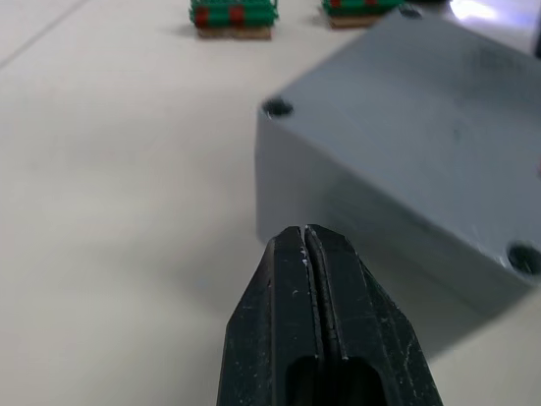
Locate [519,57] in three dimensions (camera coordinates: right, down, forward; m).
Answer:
(0.073, -0.042, 0.114)

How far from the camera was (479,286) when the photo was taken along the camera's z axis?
0.077 meters

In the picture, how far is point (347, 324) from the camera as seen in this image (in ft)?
0.199

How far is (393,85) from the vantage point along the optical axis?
0.101m

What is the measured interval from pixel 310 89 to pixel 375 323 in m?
0.059

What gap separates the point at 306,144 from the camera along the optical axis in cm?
8.7

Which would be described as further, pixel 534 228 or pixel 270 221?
pixel 270 221

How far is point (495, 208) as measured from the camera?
0.079 metres

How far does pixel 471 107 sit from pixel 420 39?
0.099ft

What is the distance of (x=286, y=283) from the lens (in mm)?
70

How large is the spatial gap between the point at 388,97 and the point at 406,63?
0.061 feet

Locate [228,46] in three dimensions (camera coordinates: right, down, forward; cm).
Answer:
(-2.5, -9.1, 22.6)

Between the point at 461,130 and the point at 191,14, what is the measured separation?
0.582 ft

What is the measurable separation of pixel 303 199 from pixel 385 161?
0.075ft

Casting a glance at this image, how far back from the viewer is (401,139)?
88 millimetres

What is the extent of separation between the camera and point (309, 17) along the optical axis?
251 mm

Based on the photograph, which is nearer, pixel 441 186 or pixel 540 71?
pixel 441 186

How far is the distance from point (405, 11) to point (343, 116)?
6.2 centimetres

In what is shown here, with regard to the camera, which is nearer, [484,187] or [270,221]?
[484,187]

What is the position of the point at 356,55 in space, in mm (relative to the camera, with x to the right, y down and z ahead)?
(24, -41, 109)

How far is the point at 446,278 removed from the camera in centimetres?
8.2
